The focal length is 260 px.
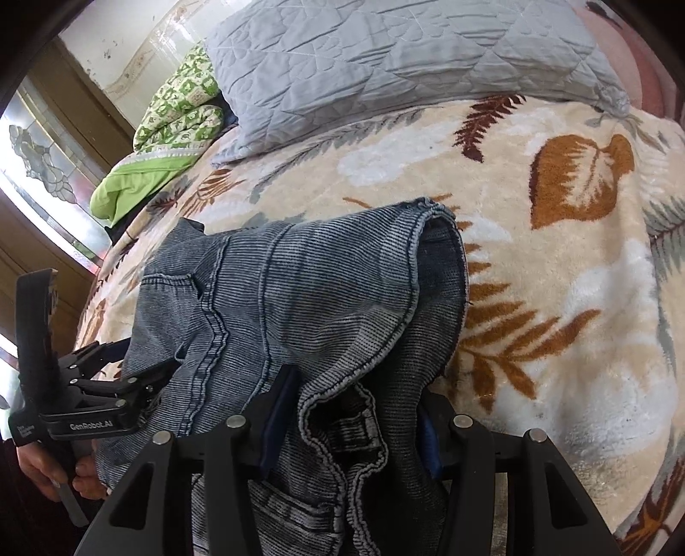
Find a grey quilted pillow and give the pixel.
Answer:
(385, 64)

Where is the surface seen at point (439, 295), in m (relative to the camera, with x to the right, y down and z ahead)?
(0.037, -0.002, 0.100)

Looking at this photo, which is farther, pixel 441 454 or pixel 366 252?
pixel 366 252

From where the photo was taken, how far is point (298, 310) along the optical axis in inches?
4.34

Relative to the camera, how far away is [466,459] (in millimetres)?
58

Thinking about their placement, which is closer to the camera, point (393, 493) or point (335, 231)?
point (393, 493)

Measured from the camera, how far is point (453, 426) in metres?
0.072

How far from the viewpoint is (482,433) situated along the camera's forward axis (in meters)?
0.067

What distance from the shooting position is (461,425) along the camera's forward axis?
0.235 ft

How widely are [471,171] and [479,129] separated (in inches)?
3.01

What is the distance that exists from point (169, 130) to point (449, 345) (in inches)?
26.48

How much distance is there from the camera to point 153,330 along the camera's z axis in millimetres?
165

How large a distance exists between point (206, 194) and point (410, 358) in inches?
15.69

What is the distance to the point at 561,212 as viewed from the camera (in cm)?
12.5

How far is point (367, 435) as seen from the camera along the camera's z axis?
0.260 feet

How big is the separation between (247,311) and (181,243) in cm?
10.3

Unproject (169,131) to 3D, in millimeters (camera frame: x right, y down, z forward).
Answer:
(-404, -387, 399)
